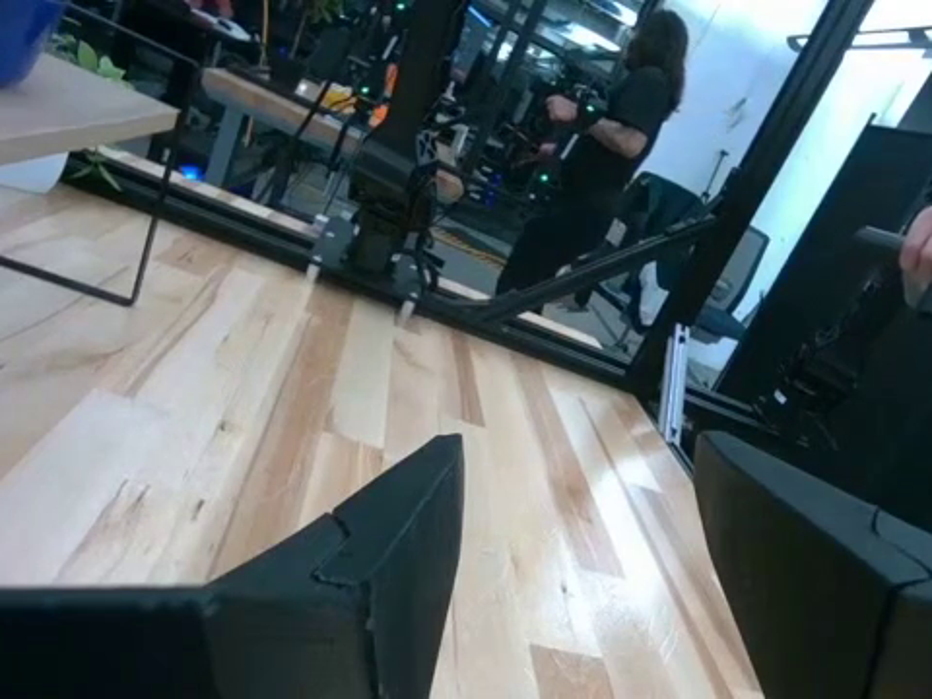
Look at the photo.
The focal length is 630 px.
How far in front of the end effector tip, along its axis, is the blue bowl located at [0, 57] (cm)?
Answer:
21.0 centimetres.
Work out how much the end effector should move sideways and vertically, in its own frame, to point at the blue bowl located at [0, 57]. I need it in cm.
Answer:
24.7 centimetres to the left, 8.6 centimetres up.
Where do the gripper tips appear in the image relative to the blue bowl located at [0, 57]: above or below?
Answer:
Below.
